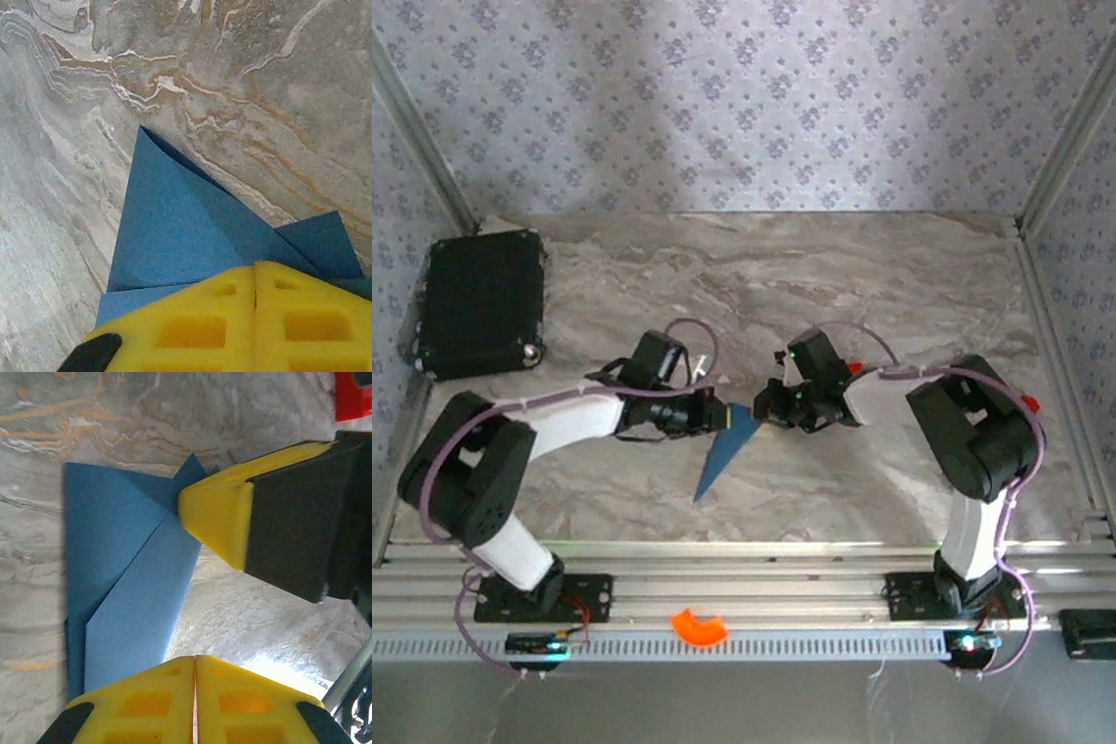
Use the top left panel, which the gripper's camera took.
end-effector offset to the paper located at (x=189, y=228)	Left: 0.02 meters, up: 0.00 meters, forward: 0.02 meters
